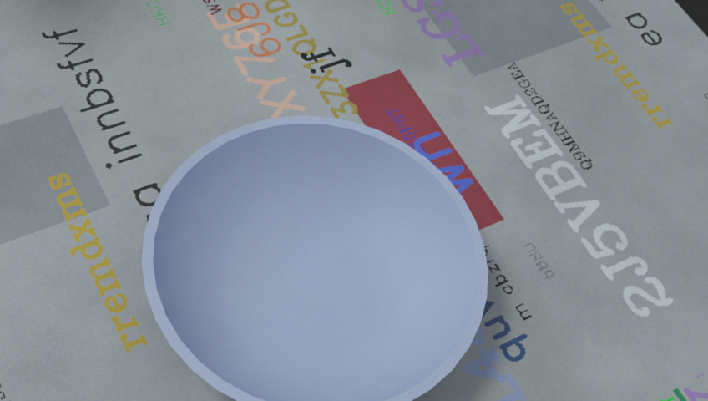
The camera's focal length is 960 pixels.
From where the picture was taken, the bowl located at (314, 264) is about 0.294 metres away.
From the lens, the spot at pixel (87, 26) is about 0.336 metres away.
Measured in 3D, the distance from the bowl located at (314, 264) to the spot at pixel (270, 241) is 0.016 metres.
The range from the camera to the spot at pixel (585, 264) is 0.315 metres.
